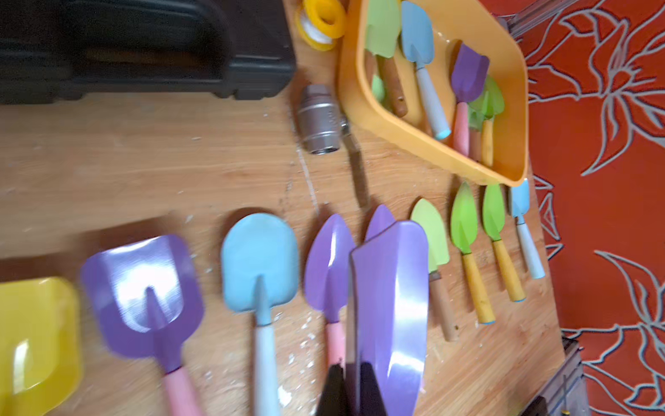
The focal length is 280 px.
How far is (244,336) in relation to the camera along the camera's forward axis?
276 mm

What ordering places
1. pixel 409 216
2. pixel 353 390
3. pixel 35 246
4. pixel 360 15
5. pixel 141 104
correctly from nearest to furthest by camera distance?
pixel 353 390 → pixel 35 246 → pixel 141 104 → pixel 360 15 → pixel 409 216

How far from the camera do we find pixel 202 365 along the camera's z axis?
0.256 meters

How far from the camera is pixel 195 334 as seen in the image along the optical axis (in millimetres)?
255

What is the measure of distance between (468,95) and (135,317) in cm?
53.3

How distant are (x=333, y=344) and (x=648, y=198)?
67.4cm

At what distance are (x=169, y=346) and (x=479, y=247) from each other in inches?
18.20

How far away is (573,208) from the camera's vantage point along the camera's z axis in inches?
24.78

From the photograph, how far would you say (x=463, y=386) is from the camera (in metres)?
0.424

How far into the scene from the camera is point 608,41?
0.548 metres

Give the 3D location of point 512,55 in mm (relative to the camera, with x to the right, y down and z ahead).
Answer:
(321, -252, 494)

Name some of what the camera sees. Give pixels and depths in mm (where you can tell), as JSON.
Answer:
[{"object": "wooden table", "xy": [114, 169], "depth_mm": 244}, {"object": "purple shovel", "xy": [392, 300]}]

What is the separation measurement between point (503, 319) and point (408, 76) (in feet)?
1.405

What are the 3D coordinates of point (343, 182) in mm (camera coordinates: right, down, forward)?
(15, -30, 355)

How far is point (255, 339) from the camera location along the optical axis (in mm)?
270

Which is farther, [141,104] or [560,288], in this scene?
[560,288]

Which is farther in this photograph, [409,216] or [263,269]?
[409,216]

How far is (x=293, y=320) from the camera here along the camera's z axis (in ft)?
0.992
